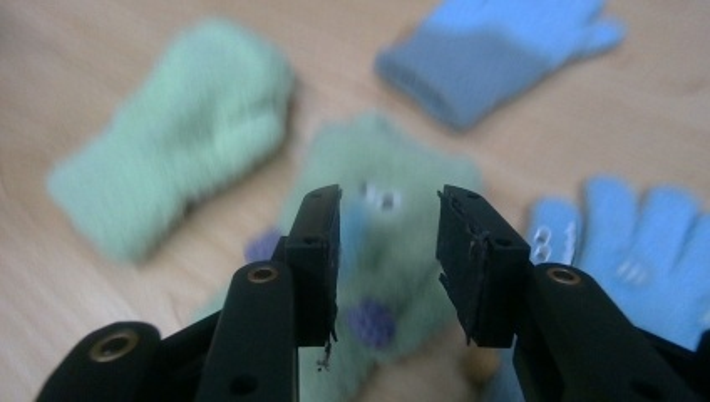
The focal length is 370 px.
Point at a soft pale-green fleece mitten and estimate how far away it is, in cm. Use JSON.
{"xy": [196, 128], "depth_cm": 15.1}
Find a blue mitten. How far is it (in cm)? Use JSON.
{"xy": [486, 46], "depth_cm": 17.3}
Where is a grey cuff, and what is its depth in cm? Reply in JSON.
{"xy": [463, 72], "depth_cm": 16.4}
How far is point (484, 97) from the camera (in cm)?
16.0
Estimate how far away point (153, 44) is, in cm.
20.5
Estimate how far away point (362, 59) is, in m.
0.19
